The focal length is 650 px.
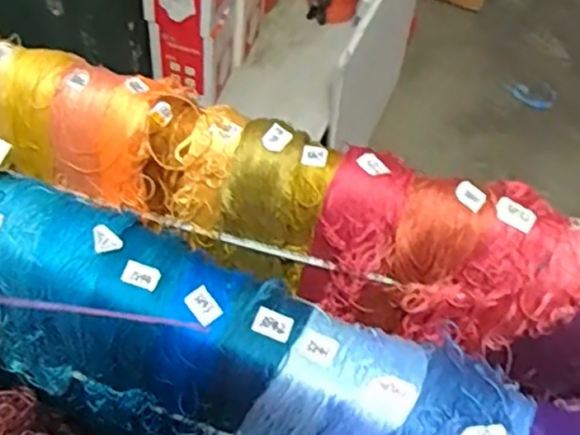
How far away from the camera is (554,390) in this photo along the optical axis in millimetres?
608

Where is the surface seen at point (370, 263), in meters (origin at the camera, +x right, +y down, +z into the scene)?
(0.075, 0.045, 0.632)

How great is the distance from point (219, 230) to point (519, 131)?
1646 mm

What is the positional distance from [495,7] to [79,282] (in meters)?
1.92

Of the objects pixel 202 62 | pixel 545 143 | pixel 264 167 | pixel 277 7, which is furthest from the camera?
pixel 545 143

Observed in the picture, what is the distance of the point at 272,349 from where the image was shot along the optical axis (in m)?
0.48

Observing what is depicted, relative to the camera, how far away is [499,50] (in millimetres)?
2168

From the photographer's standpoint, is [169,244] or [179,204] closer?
[169,244]

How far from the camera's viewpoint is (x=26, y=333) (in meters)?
0.57

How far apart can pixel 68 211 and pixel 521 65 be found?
1.93 meters

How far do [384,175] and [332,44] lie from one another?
1009mm

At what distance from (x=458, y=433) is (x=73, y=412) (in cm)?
45.0

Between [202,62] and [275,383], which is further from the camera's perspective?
[202,62]

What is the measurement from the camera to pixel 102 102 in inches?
25.83

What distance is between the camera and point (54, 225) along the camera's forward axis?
1.649ft

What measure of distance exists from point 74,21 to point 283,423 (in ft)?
3.43

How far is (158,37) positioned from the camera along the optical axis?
1276 millimetres

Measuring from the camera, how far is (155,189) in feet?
2.30

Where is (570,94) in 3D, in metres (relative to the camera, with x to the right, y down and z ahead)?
(0.848, -0.371, 2.172)

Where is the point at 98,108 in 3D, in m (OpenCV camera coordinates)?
(-0.198, -0.112, 0.657)

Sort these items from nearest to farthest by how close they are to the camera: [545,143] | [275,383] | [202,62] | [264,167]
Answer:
[275,383] → [264,167] → [202,62] → [545,143]

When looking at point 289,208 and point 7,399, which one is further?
point 289,208

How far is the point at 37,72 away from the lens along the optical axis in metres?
0.67
